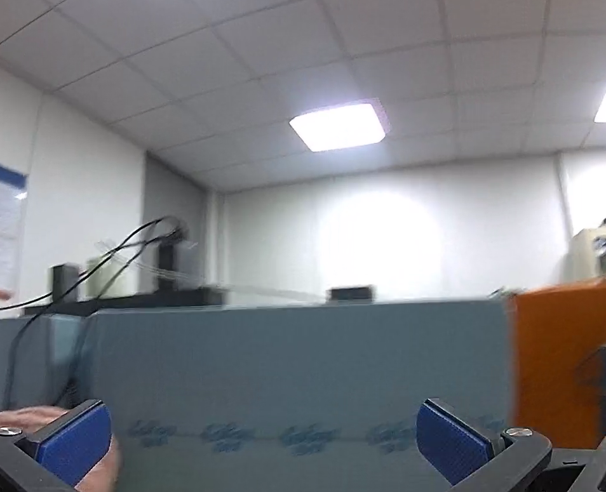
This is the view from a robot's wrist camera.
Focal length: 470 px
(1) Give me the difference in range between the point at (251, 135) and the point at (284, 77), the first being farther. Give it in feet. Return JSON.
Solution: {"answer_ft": 2.7}
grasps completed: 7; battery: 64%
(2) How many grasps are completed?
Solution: 7 grasps
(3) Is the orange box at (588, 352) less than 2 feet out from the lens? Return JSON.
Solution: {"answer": true}
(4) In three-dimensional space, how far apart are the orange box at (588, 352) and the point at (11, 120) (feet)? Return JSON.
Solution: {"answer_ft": 11.4}
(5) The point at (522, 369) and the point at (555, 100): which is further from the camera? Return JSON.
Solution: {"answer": "point at (555, 100)"}
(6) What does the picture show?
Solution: A room with white walls and a lit ceiling panel, seen past two blue gripper pads, with a blue-grey panel, black cables, an orange object and part of a hand.
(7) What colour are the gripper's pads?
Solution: Dark blue
